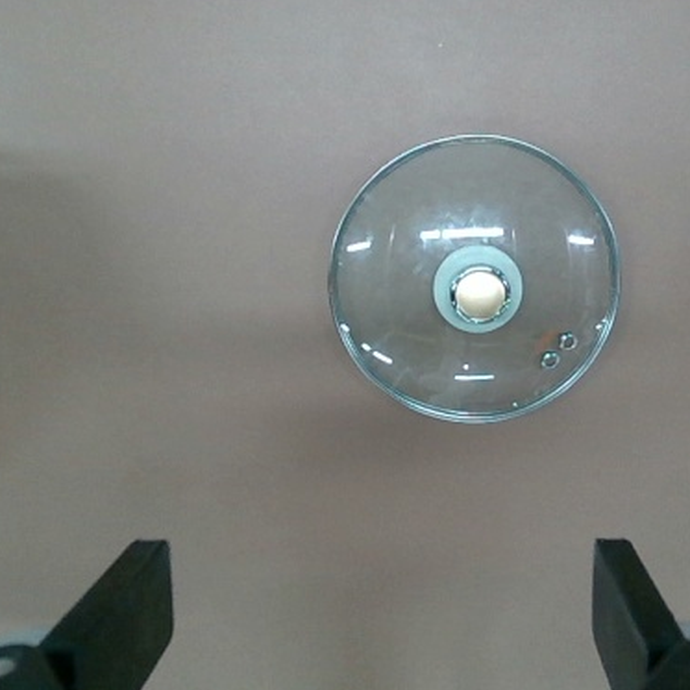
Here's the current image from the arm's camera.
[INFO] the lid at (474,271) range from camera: 55 cm
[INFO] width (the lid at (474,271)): 24 cm
